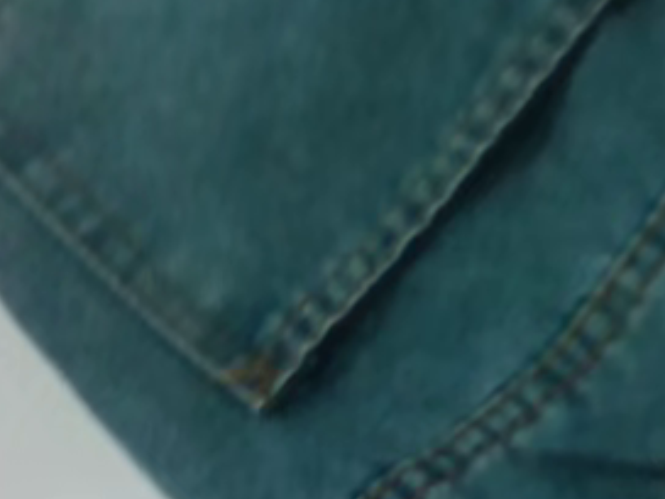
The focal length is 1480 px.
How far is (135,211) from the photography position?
307mm

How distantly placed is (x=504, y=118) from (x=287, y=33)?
5.2 cm

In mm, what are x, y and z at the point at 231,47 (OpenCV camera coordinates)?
(-21, -42, 308)

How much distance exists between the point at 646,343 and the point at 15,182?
14.5 centimetres

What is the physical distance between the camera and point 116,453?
0.979 ft

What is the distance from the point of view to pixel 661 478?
24.5 cm

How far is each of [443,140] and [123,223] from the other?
0.232ft

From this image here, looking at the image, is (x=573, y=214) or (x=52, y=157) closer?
(x=573, y=214)

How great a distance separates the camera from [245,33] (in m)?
0.308

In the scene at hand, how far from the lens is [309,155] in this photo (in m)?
0.293

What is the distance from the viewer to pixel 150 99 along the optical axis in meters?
0.314

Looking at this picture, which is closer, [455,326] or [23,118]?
[455,326]

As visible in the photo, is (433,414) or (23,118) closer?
(433,414)

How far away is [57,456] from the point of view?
0.305m

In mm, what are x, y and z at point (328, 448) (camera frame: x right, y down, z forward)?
(-1, 37, 275)

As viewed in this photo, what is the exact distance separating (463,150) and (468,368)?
42mm

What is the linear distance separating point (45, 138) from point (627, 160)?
12.8 cm

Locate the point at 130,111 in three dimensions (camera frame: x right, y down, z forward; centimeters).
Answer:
(-4.2, -2.9, 31.5)

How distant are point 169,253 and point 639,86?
100mm

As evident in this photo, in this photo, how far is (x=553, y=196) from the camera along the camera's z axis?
0.270m

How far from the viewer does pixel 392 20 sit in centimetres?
29.3
